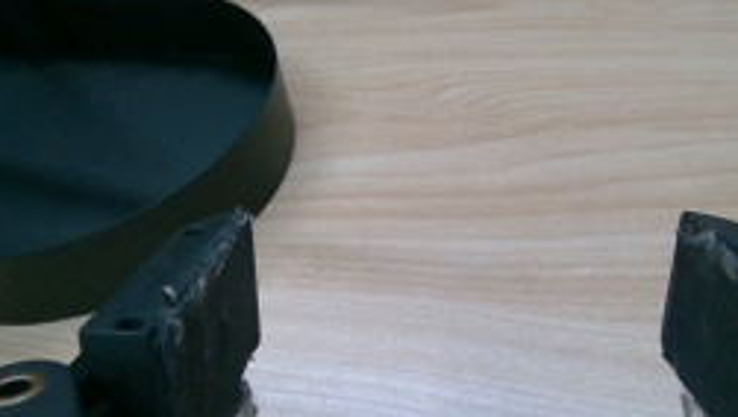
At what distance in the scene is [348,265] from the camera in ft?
0.645

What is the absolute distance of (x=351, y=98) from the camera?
26.3 centimetres

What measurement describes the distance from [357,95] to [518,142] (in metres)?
0.072

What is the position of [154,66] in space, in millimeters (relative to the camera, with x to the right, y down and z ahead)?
(-97, -64, 298)

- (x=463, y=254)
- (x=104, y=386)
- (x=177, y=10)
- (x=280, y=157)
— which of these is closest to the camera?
(x=104, y=386)

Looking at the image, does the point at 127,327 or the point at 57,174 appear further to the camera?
the point at 57,174

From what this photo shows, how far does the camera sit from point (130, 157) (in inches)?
9.88

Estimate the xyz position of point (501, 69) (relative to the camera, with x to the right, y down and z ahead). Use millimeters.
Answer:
(55, -58, 265)

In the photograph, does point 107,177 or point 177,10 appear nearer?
point 107,177

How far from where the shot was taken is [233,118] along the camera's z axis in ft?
0.851

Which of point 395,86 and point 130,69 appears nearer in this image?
point 395,86

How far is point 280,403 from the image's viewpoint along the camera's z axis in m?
0.165

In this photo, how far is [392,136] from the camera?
24.1 centimetres

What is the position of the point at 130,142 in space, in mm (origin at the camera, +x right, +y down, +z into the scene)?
(-93, -26, 257)

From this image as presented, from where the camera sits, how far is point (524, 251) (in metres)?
0.191

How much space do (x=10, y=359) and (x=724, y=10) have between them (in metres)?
0.305

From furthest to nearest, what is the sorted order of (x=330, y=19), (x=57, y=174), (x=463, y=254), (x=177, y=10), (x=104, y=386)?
(x=330, y=19) > (x=177, y=10) > (x=57, y=174) > (x=463, y=254) > (x=104, y=386)

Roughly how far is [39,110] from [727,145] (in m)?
0.275

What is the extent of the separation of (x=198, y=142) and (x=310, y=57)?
70 mm

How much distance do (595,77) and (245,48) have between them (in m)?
0.144

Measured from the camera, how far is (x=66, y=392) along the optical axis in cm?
6.5

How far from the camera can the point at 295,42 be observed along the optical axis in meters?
0.303

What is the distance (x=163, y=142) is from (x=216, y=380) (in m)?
0.185
